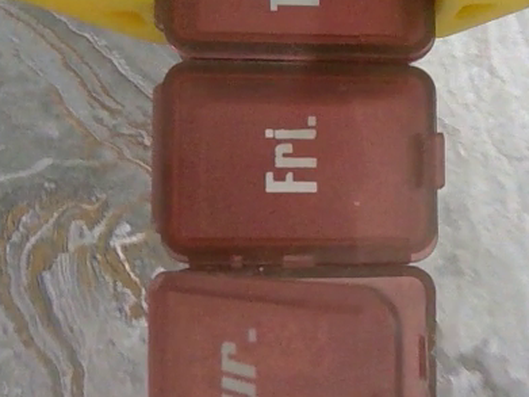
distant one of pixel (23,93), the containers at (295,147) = pixel (23,93)
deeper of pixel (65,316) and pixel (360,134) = pixel (65,316)
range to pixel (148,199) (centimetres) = 15.8
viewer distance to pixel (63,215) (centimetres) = 15.1
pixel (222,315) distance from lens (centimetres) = 7.3
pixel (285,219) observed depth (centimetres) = 7.3
